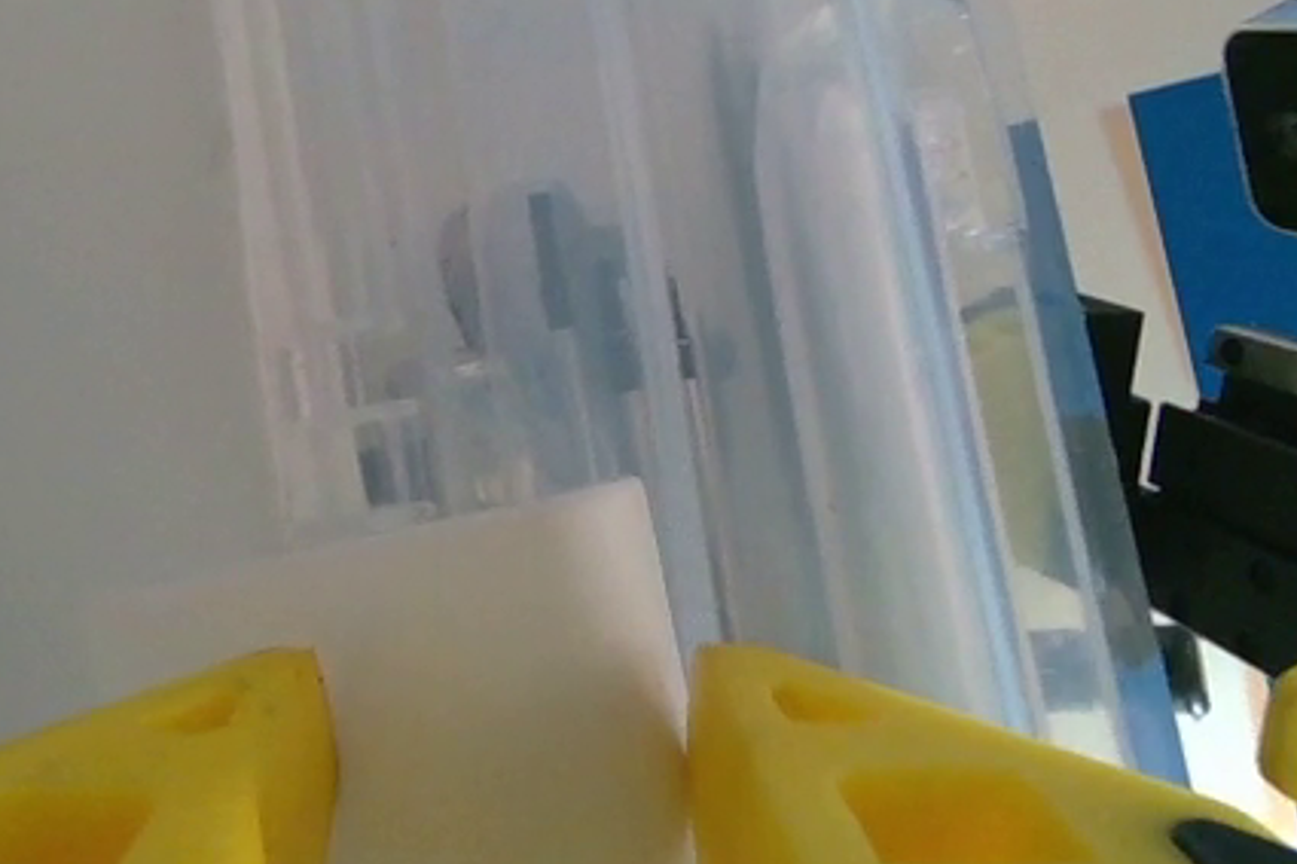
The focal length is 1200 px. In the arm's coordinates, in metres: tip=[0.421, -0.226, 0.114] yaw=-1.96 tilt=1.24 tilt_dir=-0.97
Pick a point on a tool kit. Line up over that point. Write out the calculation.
Tool kit: at (514, 141)
Where the gripper would land: (503, 707)
Error right in the image ≈ 0.005 m
Error up in the image ≈ 0.056 m
Image right, in the arm's axes = (cos(yaw), sin(yaw)) = (cos(-1.96), sin(-1.96)) = (-0.379, -0.925)
Image up, in the arm's axes = (-sin(yaw), cos(yaw)) = (0.925, -0.379)
Move = error right · image right + error up · image up = 0.005 · (-0.379, -0.925) + 0.056 · (0.925, -0.379) = (0.050, -0.026) m
Goal = tip + move = (0.421, -0.226) + (0.050, -0.026) = (0.471, -0.252) m
Length of the move = √(0.050² + (-0.026)²) = 0.056 m
Lined up before the move (within 0.02 m)? 0.056 ≥ 0.02, so no
